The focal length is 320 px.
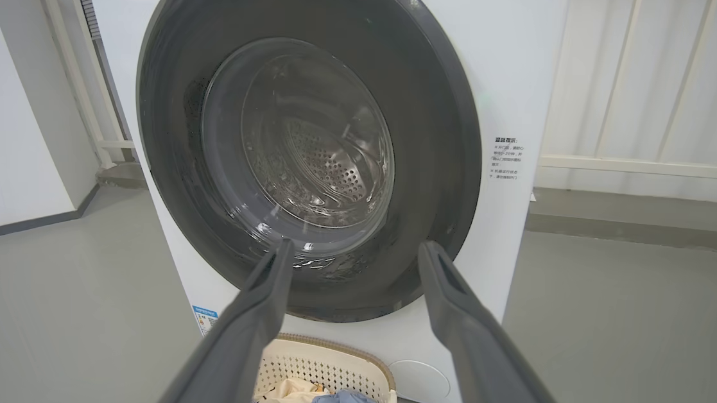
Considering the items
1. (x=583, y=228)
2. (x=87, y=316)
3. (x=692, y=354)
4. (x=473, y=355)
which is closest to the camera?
(x=473, y=355)

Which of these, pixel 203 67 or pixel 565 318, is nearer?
pixel 203 67

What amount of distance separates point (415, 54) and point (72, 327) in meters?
1.020

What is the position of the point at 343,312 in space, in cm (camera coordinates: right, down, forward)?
(-2.2, 15.9, 45.3)

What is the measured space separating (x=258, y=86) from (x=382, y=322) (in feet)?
1.286

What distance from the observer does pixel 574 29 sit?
94.7 centimetres

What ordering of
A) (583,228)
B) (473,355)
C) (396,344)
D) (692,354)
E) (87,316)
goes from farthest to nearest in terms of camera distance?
(583,228), (87,316), (692,354), (396,344), (473,355)

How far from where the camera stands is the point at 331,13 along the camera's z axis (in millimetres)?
305

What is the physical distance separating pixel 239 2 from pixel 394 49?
0.180 m

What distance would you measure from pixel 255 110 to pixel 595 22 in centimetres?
106.0

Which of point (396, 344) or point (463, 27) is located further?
point (396, 344)

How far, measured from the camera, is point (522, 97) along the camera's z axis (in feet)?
1.036

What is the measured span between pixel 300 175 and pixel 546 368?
0.603m

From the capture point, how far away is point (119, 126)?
1528 mm

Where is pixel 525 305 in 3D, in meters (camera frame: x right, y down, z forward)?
(0.410, 0.258, 0.792)

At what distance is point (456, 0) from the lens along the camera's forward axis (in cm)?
29.7

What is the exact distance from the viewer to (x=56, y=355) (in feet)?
2.205

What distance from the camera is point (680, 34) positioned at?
87.4 cm

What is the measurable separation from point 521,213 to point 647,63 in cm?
97.5

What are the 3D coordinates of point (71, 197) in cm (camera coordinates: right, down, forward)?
(-130.6, -1.5, 135.1)

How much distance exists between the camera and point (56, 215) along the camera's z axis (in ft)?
4.392

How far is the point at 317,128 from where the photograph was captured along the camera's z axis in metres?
0.430

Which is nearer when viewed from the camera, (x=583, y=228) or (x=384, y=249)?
(x=384, y=249)
